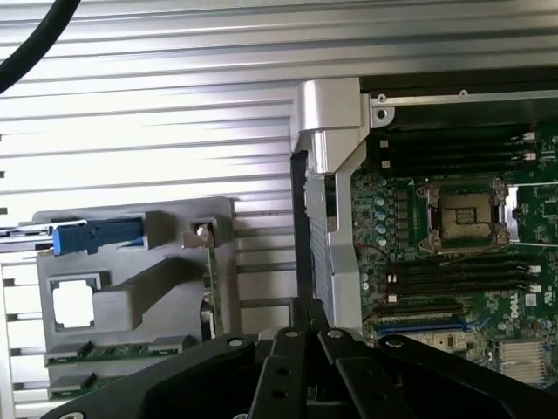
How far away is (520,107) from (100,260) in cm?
42.3

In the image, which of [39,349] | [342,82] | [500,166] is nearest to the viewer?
[342,82]

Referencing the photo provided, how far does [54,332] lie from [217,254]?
0.197 m

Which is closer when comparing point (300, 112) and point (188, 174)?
point (300, 112)

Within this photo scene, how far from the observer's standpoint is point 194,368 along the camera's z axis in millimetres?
89

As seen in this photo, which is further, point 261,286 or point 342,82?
point 261,286

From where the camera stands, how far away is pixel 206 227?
328mm

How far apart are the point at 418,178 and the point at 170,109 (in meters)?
0.276

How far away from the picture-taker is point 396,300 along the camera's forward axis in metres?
0.349

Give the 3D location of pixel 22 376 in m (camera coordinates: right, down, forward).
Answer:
(-0.290, 0.185, 0.384)

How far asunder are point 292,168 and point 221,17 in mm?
183

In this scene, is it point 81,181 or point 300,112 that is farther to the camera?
point 81,181

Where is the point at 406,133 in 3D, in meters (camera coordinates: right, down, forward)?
(0.133, -0.082, 0.354)

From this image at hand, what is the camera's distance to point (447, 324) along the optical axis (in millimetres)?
363

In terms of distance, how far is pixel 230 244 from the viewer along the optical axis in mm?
378

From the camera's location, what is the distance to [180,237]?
37.1 centimetres

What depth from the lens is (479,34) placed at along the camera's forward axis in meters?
0.366

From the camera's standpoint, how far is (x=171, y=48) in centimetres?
37.0

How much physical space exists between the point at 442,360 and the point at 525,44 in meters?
0.413

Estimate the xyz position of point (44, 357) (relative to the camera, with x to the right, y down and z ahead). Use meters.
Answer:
(-0.247, 0.152, 0.358)

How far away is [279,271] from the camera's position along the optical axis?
1.246ft

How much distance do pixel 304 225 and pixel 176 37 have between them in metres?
0.247

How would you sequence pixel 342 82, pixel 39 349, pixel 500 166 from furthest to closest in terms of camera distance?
1. pixel 39 349
2. pixel 500 166
3. pixel 342 82
